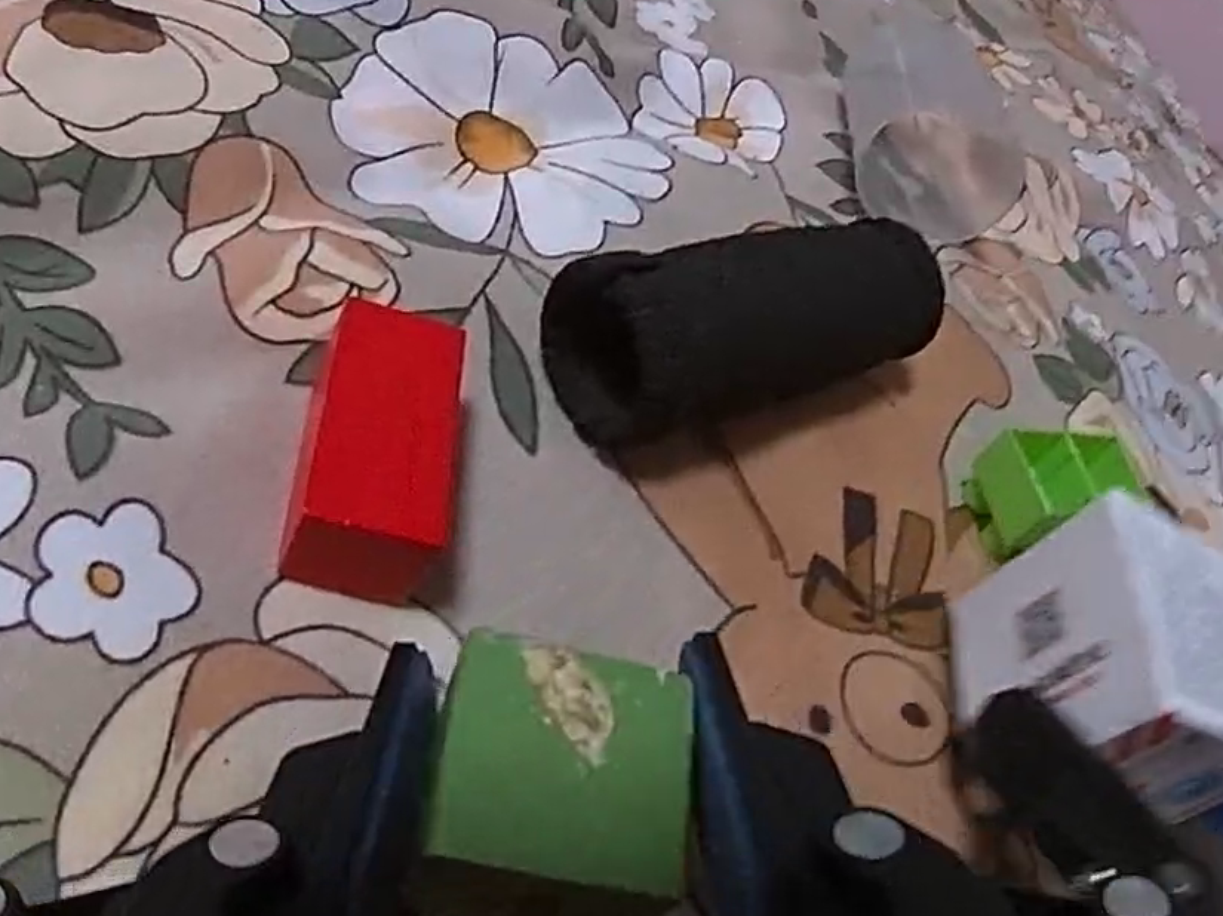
Q1. Find a green block and give the pixel.
A1. <558, 778>

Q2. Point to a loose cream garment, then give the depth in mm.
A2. No loose cream garment in view

Q3. Locate the black roll and estimate the distance from the camera (mm).
A3. <743, 326>, 149 millimetres

